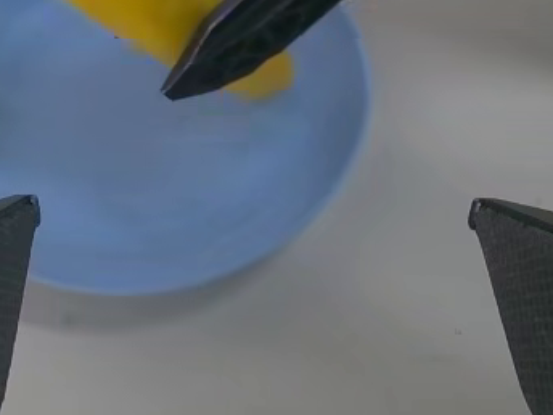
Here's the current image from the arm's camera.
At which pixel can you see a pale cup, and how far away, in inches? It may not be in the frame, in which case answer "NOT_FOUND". NOT_FOUND
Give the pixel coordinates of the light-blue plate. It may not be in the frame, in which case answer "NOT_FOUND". <87, 200>
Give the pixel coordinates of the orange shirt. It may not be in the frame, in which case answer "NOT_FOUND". NOT_FOUND
